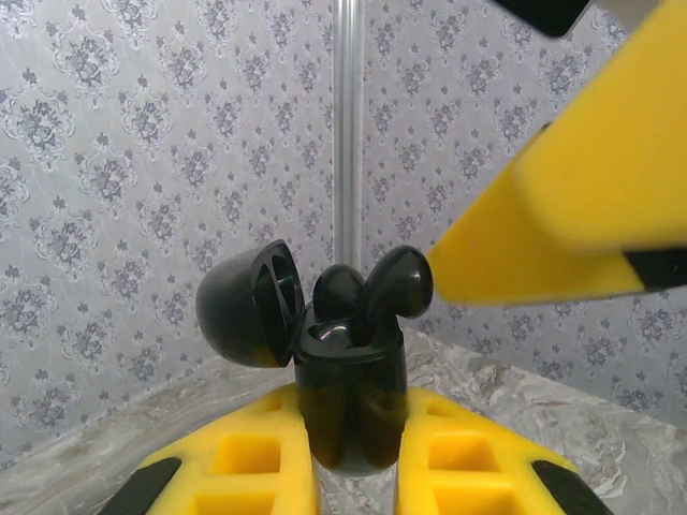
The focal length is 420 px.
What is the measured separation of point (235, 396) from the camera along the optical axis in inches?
22.77

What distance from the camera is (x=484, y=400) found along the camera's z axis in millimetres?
573

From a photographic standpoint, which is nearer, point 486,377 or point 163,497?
point 163,497

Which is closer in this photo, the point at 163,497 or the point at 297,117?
the point at 163,497

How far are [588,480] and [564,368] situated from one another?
0.801ft

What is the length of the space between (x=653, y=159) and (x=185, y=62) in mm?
607

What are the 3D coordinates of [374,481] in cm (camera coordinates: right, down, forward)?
(2.7, 23.8, 44.7)

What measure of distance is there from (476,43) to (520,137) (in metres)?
0.157

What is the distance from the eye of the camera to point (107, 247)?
52.0 cm

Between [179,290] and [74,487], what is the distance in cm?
26.4

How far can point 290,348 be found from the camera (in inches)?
3.46

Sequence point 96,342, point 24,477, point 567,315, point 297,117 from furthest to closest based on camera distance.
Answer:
point 297,117 → point 567,315 → point 96,342 → point 24,477

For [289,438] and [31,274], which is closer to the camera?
[289,438]

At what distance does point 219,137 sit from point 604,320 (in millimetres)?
624

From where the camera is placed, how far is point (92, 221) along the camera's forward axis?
49.9 centimetres

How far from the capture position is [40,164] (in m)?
0.448

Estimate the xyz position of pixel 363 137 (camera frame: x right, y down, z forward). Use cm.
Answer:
(2.8, -22.8, 79.8)

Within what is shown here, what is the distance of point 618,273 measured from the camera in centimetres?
11.6

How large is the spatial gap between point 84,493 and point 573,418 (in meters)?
0.575

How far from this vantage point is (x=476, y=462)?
2.88 inches

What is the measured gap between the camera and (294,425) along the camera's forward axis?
0.251ft

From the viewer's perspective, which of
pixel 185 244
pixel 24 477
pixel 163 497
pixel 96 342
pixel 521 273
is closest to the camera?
pixel 163 497

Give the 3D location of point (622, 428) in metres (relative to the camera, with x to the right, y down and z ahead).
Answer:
(0.342, 0.213, 0.521)
